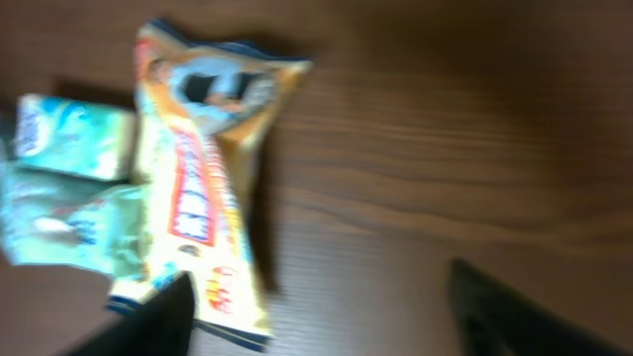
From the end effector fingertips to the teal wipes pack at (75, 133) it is 230mm.
